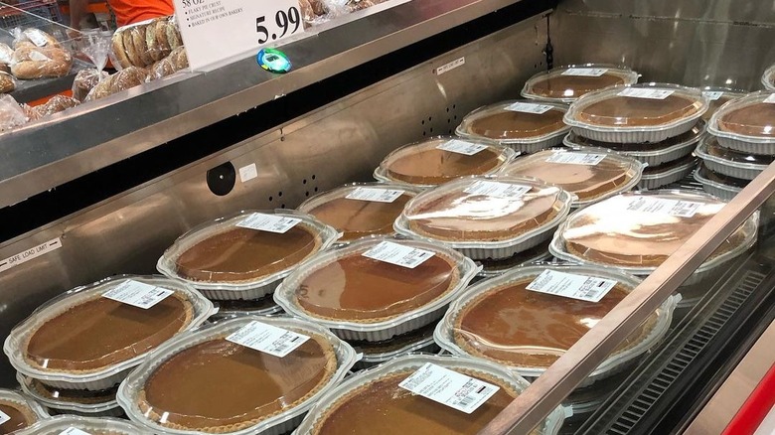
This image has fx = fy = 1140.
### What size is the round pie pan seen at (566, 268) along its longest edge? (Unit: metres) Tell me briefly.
I'd say 0.34m.

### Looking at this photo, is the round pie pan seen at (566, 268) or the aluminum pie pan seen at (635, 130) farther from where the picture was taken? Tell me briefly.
Probably the aluminum pie pan.

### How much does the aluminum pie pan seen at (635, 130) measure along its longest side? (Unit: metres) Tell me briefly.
0.28m end to end.

